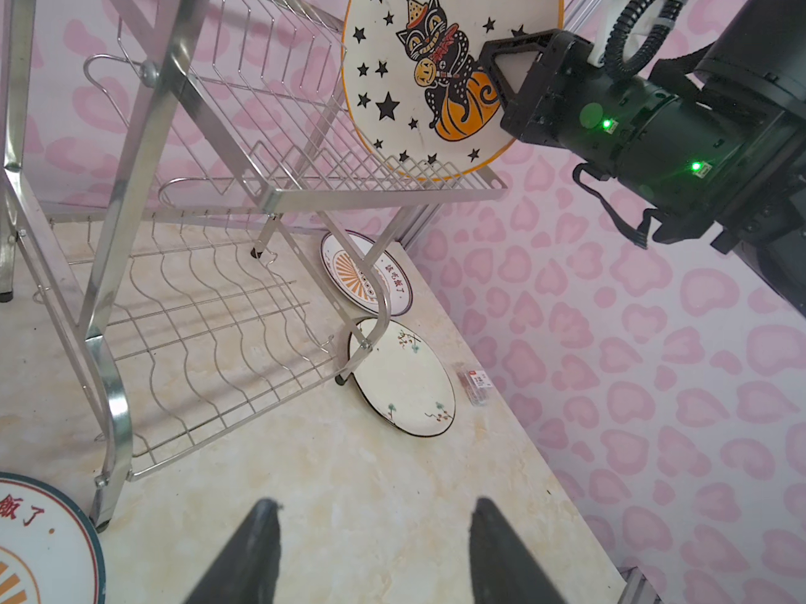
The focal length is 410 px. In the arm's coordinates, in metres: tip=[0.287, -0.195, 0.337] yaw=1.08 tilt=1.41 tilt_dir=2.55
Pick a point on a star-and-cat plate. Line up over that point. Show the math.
Star-and-cat plate: at (435, 44)
Where the gripper would land: below the picture
Gap right in the picture ≈ 0.029 m
Gap up in the picture ≈ 0.351 m
Picture right, in the arm's axes = (cos(yaw), sin(yaw)) = (cos(1.08), sin(1.08)) = (0.471, 0.882)
Picture up, in the arm's axes = (-sin(yaw), cos(yaw)) = (-0.882, 0.471)
Move = gap right × picture right + gap up × picture up = 0.029 × (0.471, 0.882) + 0.351 × (-0.882, 0.471) = (-0.296, 0.191) m
New position = tip + move = (0.287, -0.195) + (-0.296, 0.191) = (-0.009, -0.004) m
Length of the move = √((-0.296)² + 0.191²) = 0.352 m
Lined up already (within 0.02 m)? 0.352 ≥ 0.02, so no
